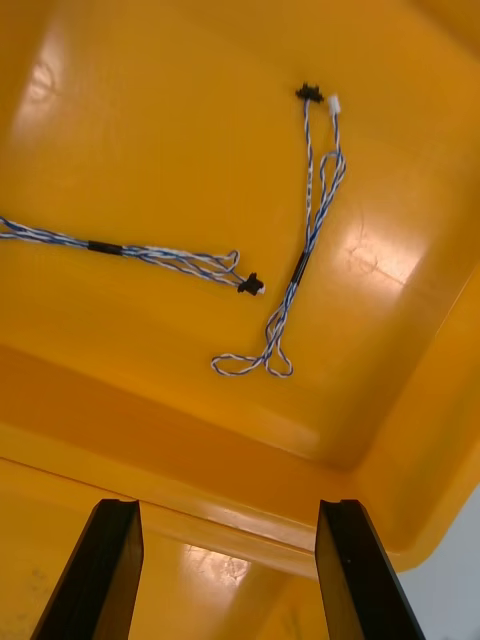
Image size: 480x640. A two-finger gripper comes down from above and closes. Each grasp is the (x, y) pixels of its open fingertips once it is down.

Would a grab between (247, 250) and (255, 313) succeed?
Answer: Yes

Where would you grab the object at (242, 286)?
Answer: [[251, 310], [252, 252]]

